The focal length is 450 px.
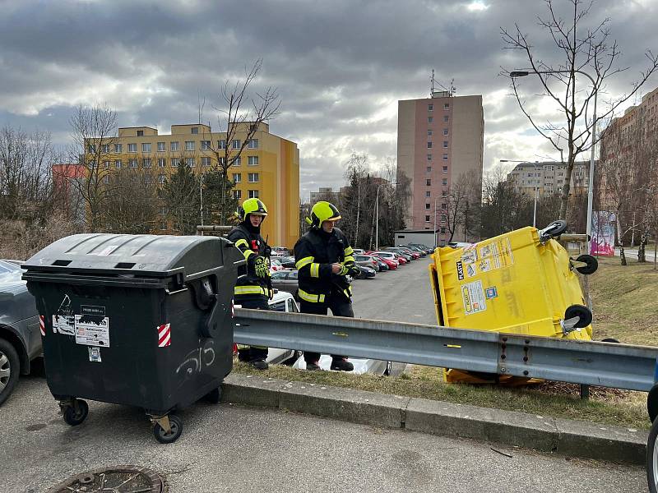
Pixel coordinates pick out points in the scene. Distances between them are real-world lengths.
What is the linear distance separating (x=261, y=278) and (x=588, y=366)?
310 cm

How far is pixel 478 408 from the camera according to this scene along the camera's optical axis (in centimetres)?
346

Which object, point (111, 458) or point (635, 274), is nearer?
point (111, 458)

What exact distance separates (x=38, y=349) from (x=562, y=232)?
4.97m

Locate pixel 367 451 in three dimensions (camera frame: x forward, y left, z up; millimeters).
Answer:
(3096, -263, -1413)

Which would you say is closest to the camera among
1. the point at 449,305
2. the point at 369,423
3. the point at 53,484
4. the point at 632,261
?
the point at 53,484

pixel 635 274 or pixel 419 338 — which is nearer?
pixel 419 338

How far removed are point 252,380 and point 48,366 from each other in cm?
158

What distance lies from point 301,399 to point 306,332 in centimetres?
63

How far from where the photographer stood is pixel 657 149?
21094mm

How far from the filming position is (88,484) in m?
2.72

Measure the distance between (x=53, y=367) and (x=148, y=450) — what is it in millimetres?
964

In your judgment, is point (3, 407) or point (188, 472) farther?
point (3, 407)

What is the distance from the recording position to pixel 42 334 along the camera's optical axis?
336 cm

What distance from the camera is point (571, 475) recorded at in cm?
282

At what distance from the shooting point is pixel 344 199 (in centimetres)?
5803

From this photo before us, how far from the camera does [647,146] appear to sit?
887 inches

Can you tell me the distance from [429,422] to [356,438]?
563 millimetres

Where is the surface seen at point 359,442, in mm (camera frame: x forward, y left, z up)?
(3225, -221, -1406)

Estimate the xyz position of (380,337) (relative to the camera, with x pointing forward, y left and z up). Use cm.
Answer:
(390, -45, -79)

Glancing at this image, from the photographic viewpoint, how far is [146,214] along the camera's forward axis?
26.0 metres

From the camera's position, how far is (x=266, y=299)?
16.0 ft

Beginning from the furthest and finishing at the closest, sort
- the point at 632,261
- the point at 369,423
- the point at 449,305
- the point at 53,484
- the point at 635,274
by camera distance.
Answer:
the point at 632,261, the point at 635,274, the point at 449,305, the point at 369,423, the point at 53,484
